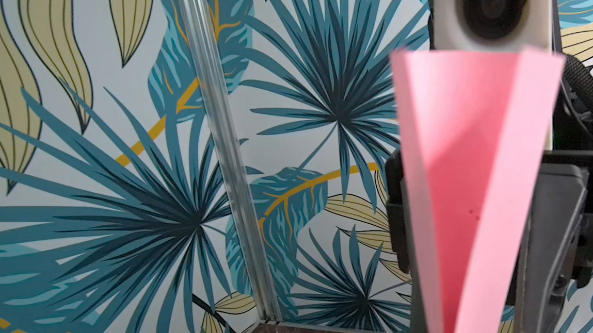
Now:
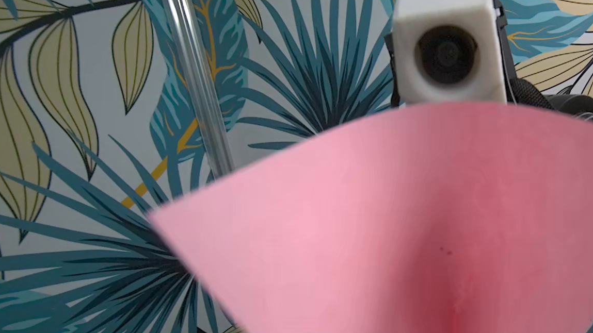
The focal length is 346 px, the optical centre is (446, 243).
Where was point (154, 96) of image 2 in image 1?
[152, 49]
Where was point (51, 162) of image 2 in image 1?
[41, 111]
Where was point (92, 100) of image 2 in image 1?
[86, 49]
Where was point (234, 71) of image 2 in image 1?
[238, 29]
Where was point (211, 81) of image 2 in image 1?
[214, 38]
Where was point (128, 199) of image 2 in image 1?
[123, 157]
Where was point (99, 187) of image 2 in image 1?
[93, 141]
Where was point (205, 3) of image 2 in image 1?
out of view
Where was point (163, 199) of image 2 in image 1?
[160, 160]
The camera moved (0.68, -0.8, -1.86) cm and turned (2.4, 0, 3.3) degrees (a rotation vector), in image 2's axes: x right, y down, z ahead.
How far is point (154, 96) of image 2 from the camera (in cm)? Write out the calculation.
In image 1: (152, 49)
Lens distortion: small, but non-square pixels can throw off triangulation
Depth ≈ 62.8 cm
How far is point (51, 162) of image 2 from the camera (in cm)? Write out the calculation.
In image 1: (41, 111)
Lens distortion: small, but non-square pixels can throw off triangulation
Depth ≈ 48.5 cm
